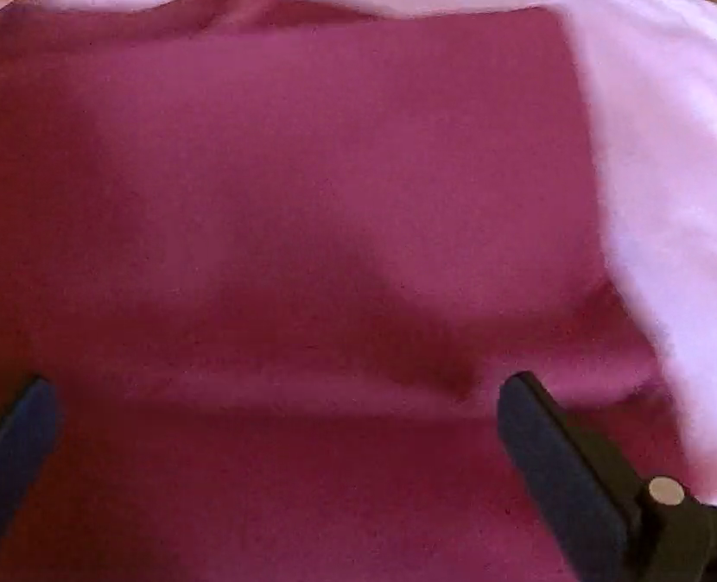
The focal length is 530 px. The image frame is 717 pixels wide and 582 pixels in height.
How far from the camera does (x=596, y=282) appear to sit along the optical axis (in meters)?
0.16

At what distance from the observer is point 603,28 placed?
0.879ft

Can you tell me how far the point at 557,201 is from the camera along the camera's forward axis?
16.7cm

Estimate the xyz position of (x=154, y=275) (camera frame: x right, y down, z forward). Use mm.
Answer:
(-57, -4, 140)

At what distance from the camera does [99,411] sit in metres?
0.12

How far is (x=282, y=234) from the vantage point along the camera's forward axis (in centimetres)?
15.0

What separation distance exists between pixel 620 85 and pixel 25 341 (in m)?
0.28

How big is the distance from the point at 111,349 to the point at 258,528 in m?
0.06

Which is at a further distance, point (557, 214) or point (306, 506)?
point (557, 214)

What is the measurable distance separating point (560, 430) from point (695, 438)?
96 millimetres

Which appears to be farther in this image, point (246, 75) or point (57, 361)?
point (246, 75)

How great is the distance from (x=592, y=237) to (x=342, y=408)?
3.96 inches

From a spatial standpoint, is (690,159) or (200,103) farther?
(690,159)

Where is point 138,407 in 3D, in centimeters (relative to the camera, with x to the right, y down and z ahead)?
(-5.6, 3.1, 12.7)

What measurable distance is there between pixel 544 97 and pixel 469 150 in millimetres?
46

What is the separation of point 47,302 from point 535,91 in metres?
0.18

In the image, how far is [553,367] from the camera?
0.471 feet

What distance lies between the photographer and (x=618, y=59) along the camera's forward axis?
252mm

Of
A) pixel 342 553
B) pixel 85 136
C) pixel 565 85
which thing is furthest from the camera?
pixel 565 85

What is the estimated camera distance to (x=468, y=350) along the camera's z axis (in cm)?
14.5

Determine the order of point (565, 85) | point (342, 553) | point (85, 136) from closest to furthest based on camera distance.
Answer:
point (342, 553) < point (85, 136) < point (565, 85)

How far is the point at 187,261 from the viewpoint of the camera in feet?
0.47

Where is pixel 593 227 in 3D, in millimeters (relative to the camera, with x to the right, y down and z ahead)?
(81, -20, 168)
